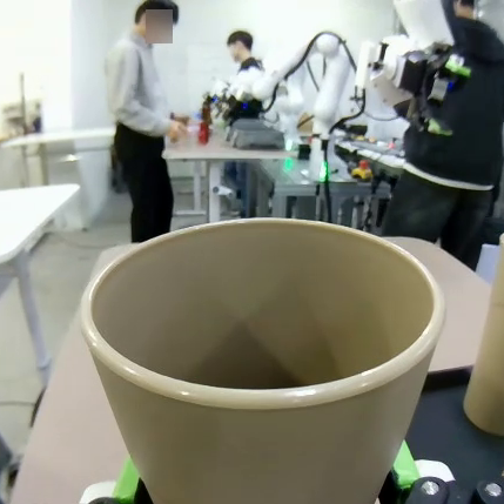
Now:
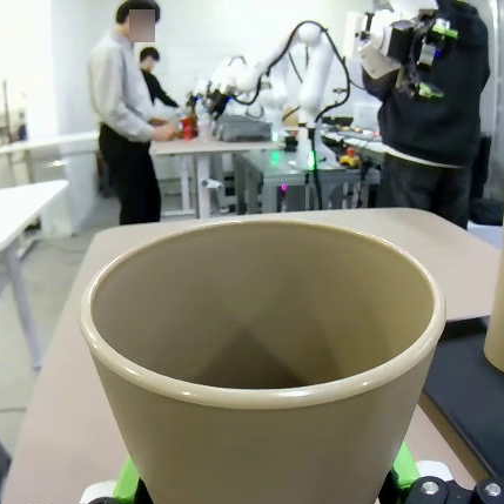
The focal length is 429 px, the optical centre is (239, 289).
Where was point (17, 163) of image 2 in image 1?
[31, 156]
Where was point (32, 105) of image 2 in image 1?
[48, 98]
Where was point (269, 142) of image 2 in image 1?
[282, 152]
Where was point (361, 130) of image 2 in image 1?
[375, 142]
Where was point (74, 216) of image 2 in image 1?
[86, 210]
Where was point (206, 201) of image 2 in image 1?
[216, 206]
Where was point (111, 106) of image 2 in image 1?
[126, 103]
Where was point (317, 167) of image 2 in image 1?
[329, 179]
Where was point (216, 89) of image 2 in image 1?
[232, 95]
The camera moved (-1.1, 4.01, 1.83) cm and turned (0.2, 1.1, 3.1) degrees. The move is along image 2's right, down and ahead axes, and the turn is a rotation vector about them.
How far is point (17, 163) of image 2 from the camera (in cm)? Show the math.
Match in image 1: (31, 156)
Lens distortion: too large to triangulate
Depth ~ 319.0 cm
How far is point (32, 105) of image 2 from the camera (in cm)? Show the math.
Match in image 1: (48, 98)
Lens distortion: too large to triangulate
Depth ~ 292.5 cm
